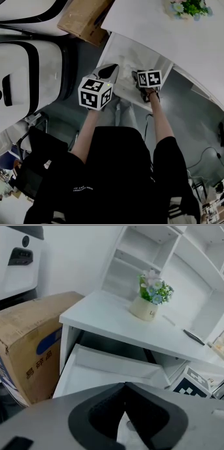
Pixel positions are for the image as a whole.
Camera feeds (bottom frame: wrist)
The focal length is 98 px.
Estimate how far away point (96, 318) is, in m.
0.227
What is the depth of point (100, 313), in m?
0.261
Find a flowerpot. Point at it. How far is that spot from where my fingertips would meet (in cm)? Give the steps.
Where the fingertips would meet: at (132, 377), depth: about 11.0 cm
Flowerpot: at (145, 308), depth: about 37.8 cm
Forward = object depth - fingertip depth = 37.8 - 11.0 = 26.8 cm
Right of the fingertips: about 7.3 cm
Down from the fingertips: about -14.7 cm
Distance = sqrt(forward^2 + right^2 + down^2) = sqrt(26.8^2 + 7.3^2 + (-14.7)^2) = 31.4 cm
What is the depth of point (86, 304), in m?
0.282
